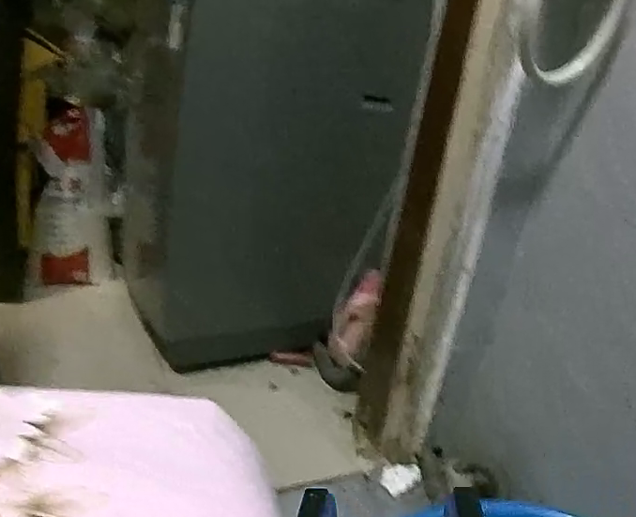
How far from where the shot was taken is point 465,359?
96.6 centimetres

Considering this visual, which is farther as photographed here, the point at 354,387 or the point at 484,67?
the point at 354,387

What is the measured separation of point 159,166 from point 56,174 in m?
0.492

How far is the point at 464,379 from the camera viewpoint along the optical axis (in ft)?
3.230

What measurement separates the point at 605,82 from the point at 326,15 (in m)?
0.527

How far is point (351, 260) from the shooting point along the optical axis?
4.151ft

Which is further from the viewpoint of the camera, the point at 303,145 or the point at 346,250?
the point at 346,250

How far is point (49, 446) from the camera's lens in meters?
0.251

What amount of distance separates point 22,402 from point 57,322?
1179mm

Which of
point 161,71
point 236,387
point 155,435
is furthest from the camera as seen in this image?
point 236,387

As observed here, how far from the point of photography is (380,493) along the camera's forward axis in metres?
0.944

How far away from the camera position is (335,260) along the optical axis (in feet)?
4.094

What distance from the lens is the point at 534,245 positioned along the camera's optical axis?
0.876 meters

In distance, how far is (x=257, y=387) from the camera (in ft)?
3.951

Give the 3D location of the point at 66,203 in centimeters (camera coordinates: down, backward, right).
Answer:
(-16.9, -144.7, -67.7)

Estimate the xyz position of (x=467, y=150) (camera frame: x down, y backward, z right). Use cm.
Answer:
(-16.4, -82.5, 21.6)

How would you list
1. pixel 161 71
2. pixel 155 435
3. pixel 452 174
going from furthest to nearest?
pixel 161 71, pixel 452 174, pixel 155 435

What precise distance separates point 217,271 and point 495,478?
666mm

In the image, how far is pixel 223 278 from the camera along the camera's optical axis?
115.6 centimetres

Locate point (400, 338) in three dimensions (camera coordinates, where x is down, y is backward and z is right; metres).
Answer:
(0.136, -0.977, 0.141)

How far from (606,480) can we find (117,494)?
29.22 inches

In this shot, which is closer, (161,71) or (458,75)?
(458,75)

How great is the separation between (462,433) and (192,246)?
0.630 meters
